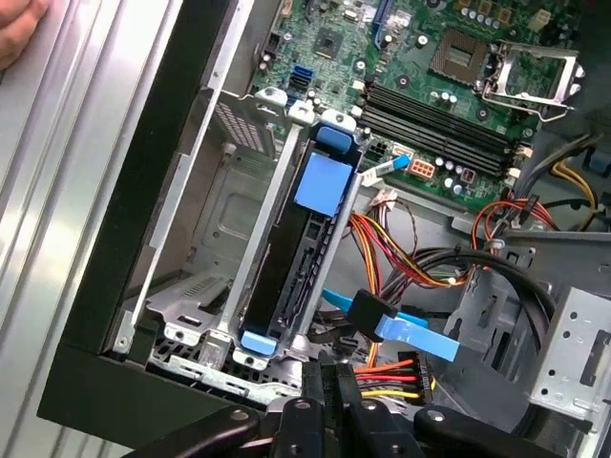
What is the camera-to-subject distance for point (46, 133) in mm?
332

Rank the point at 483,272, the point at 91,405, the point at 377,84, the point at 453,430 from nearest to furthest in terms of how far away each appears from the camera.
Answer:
the point at 453,430 < the point at 91,405 < the point at 483,272 < the point at 377,84

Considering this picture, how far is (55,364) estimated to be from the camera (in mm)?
164

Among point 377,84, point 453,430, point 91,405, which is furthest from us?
point 377,84

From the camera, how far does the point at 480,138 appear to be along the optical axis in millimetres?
322

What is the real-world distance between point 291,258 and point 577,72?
29.2cm

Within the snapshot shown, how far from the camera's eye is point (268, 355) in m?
0.18

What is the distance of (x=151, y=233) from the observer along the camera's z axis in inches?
6.66

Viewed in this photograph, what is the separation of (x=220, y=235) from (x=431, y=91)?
0.735 ft

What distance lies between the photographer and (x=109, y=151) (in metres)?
0.34

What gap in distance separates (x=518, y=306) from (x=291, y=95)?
10.81 inches

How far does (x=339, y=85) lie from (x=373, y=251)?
0.15 m

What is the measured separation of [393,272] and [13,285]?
33.3 centimetres

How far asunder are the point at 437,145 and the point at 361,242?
0.12 metres

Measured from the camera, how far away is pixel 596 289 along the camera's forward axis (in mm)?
210

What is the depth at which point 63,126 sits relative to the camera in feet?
1.09

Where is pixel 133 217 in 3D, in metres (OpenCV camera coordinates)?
(-0.075, -0.007, 0.164)

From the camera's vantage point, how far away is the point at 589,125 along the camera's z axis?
30.7 cm

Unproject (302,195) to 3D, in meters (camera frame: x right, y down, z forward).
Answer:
(-0.002, -0.019, 0.182)

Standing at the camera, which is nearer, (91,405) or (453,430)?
(453,430)

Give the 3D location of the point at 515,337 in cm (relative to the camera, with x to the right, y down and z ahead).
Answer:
(18.4, 9.1, 32.9)

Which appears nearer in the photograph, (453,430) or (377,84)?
(453,430)

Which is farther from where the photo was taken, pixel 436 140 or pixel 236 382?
pixel 436 140
